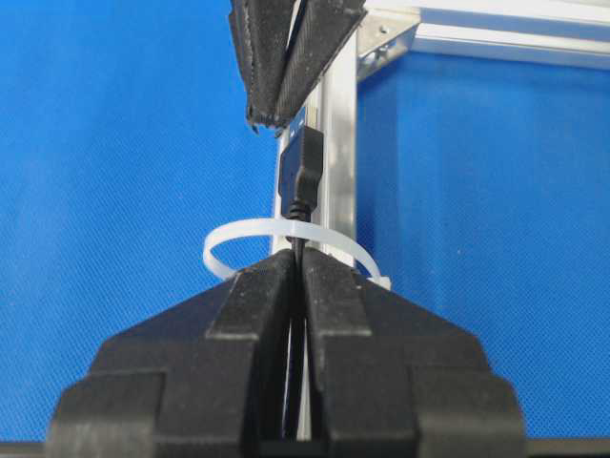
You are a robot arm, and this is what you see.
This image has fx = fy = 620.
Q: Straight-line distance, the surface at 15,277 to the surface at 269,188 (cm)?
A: 10.3 centimetres
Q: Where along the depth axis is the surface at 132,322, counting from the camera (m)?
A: 0.225 metres
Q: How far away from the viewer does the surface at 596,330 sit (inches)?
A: 9.4 inches
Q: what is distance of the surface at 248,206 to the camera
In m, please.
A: 0.252 metres
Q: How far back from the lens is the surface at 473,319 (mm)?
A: 237 millimetres
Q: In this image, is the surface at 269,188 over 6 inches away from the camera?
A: yep
